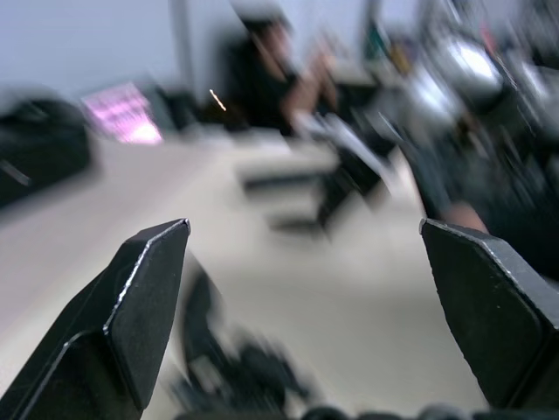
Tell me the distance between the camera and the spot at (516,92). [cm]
35.6
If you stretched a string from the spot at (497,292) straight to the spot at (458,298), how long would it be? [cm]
1.5
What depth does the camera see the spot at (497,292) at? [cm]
6.9
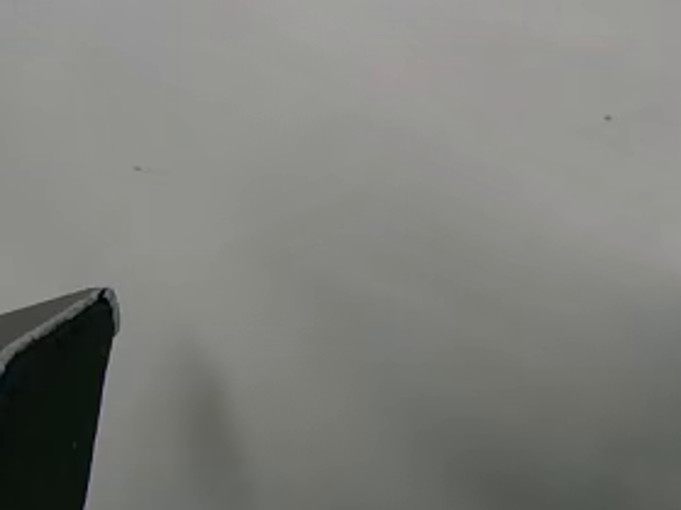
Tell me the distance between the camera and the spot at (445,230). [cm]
13.7
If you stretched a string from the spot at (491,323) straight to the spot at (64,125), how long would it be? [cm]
9.7
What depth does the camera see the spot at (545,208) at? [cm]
13.2
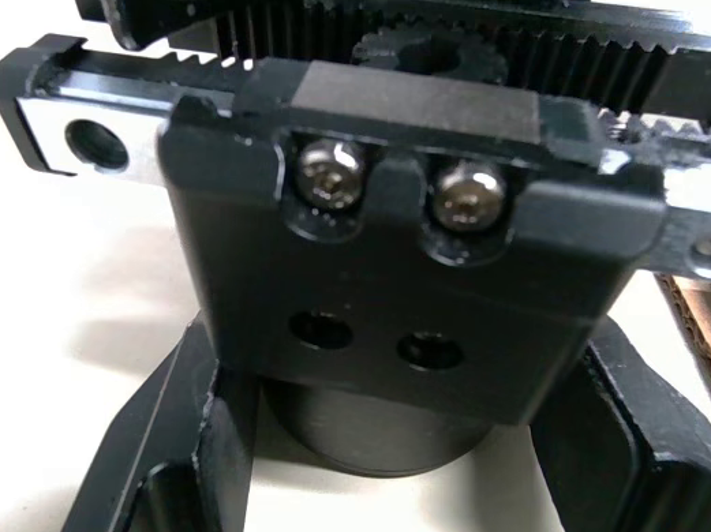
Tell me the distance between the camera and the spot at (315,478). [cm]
8.5
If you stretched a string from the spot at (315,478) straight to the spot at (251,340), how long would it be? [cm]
4.0
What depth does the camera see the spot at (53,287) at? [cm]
10.5
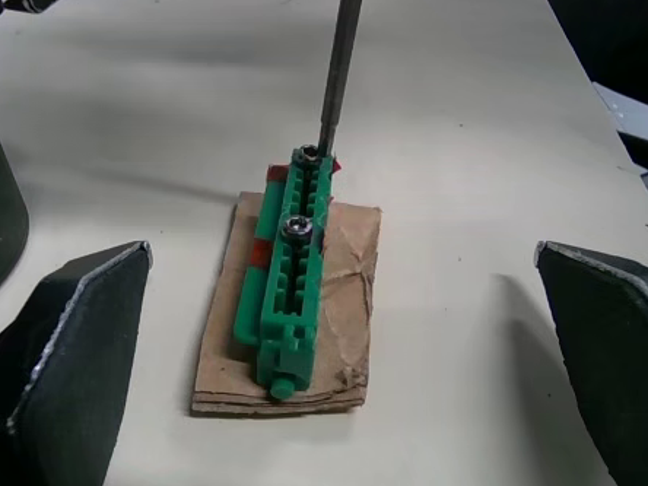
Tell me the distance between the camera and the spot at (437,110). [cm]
15.4
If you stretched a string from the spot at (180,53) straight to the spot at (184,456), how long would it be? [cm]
11.9
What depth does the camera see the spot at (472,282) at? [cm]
11.4
